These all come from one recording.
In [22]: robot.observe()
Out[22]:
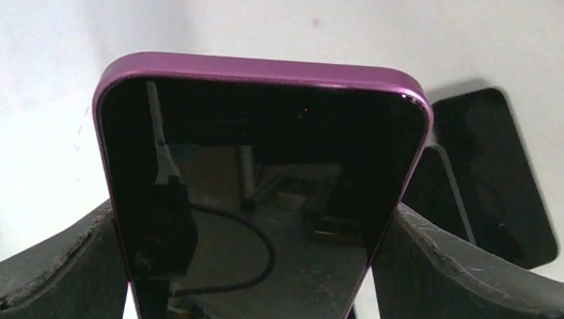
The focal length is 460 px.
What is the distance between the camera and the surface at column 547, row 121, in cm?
40.0
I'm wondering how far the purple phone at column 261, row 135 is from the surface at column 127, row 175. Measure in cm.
3.3
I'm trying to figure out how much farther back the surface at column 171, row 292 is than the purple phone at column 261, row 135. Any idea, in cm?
3.5
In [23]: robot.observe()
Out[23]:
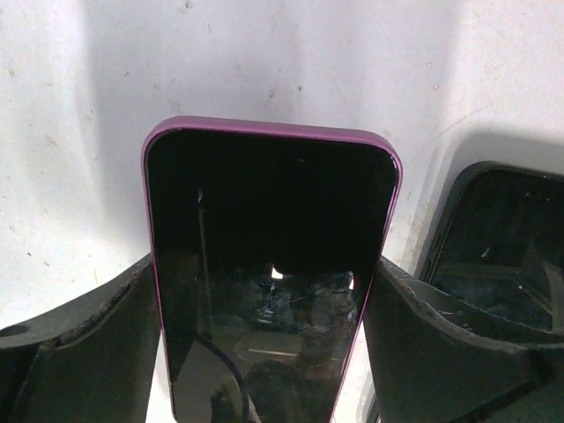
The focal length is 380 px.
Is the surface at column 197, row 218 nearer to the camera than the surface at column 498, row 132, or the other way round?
surface at column 197, row 218
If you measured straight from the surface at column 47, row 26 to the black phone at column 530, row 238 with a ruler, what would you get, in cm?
19.1
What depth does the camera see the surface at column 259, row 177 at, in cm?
10.0
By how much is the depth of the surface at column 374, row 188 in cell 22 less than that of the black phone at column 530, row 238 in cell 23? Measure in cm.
3.9
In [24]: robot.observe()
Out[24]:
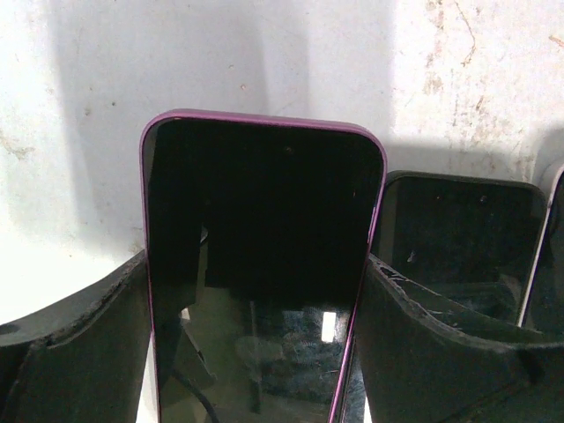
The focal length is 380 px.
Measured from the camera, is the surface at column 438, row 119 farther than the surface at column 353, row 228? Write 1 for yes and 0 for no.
1
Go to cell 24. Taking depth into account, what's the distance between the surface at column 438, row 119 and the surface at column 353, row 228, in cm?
6.8
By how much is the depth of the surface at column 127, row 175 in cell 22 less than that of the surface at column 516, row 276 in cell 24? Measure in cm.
5.9
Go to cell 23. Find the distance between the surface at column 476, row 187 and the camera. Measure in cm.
14.2
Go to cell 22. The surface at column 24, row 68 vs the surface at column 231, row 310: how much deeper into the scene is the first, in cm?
18.6
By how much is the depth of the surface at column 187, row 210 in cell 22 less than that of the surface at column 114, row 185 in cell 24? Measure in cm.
2.9
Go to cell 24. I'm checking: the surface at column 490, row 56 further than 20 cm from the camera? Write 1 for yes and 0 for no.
0
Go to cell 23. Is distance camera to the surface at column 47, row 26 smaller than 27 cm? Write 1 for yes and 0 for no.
1
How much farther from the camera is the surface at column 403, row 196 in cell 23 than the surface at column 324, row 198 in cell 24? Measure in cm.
3.4
